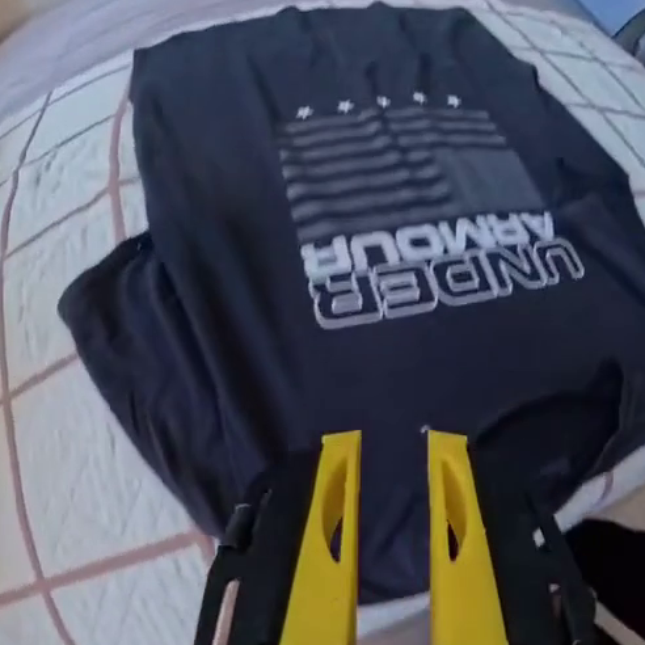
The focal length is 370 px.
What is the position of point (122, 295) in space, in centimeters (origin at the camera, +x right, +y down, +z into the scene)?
(-19.9, -3.7, 35.1)

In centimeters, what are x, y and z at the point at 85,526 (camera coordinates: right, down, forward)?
(-22.7, 16.5, 26.6)

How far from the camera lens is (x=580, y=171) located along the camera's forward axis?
1.364 feet

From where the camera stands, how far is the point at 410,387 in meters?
0.30

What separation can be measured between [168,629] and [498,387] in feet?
1.19

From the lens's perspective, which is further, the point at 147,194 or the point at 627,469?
the point at 147,194

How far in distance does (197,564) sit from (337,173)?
0.40 meters

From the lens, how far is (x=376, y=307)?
1.079 ft

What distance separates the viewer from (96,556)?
25.4 cm

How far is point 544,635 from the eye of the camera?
42 mm

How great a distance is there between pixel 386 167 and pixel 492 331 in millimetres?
218

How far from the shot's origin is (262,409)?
0.29m

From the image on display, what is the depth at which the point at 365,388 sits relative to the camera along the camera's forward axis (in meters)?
0.30

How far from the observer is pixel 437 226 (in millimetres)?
367

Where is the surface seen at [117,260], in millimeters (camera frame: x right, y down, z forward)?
(-215, -77, 369)

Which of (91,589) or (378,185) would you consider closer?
(91,589)

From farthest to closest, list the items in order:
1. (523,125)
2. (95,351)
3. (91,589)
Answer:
(523,125) > (95,351) > (91,589)

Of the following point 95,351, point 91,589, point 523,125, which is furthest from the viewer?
point 523,125

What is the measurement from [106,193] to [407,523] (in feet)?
1.64

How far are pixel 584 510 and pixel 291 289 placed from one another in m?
0.34

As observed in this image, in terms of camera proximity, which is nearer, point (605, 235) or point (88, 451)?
point (88, 451)

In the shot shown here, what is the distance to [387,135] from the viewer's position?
42.6cm

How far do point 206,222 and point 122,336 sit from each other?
13.9 cm
